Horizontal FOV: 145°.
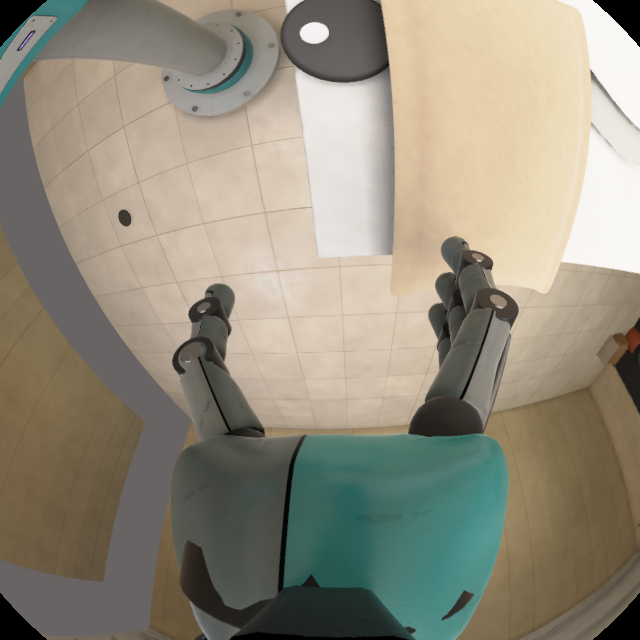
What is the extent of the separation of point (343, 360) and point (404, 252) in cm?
150.7

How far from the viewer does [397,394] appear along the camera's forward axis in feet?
6.239

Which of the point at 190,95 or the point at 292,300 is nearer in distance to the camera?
the point at 190,95

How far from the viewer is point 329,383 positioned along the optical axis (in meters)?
1.817

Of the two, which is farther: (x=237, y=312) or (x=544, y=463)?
(x=544, y=463)

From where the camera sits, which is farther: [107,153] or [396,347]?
[396,347]

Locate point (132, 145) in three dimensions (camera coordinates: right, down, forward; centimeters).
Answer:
(-85.5, -79.6, 73.3)

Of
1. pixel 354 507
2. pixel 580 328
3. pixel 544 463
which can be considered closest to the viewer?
pixel 354 507

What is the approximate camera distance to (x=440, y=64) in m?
0.071

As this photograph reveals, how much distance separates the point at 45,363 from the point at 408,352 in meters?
3.343

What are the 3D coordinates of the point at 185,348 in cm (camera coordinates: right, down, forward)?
(-5.0, 1.1, 8.5)

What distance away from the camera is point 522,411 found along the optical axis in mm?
2109

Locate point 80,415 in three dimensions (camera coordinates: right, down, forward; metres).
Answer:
(-2.700, 1.076, 1.797)

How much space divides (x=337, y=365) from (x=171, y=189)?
1416 millimetres

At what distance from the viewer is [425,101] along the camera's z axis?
0.090 metres

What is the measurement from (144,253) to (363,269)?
1.178m

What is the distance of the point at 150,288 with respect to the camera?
1.290 meters

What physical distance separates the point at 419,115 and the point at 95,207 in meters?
1.615

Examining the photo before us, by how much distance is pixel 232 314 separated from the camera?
4.600ft

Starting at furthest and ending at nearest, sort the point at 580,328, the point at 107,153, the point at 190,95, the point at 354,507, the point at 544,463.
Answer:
the point at 544,463 > the point at 580,328 > the point at 107,153 > the point at 190,95 > the point at 354,507

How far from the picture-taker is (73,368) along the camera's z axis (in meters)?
1.816

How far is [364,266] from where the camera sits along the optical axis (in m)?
1.161

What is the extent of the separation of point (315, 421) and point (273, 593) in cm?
243.8
